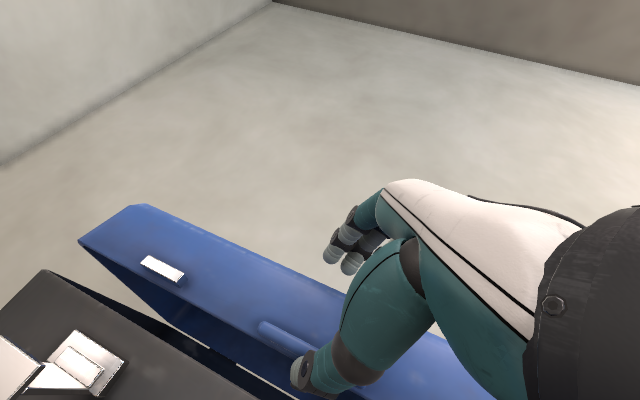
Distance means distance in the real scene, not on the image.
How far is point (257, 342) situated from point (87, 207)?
0.642 metres

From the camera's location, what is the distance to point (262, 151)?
2.701 ft

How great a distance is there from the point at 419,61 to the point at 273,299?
4.430 ft

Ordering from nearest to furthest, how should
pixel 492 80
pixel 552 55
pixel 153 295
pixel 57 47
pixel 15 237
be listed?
pixel 153 295
pixel 15 237
pixel 57 47
pixel 492 80
pixel 552 55

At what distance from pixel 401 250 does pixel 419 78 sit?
1234 mm

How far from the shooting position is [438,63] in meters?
1.209

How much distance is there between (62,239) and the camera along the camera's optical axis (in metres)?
0.621

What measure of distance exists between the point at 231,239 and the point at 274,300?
50.2cm

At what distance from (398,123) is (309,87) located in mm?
385

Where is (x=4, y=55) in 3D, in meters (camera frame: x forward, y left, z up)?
(0.674, 0.815, 0.373)

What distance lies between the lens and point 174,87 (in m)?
1.004

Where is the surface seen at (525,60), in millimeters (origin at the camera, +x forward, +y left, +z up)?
(1266, -997, 677)

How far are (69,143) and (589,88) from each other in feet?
6.571

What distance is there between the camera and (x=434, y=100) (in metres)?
1.031

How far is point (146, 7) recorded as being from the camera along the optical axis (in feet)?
3.089

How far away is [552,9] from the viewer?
1107mm

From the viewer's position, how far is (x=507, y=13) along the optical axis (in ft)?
3.851

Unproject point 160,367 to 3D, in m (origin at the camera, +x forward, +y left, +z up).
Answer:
(0.148, 0.091, -0.095)

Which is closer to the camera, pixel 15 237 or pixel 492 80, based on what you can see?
pixel 15 237

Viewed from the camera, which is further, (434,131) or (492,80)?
(492,80)

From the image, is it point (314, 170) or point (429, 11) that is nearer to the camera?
point (314, 170)

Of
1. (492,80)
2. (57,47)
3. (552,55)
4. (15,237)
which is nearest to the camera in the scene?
(15,237)

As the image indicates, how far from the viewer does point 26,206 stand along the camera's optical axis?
670mm
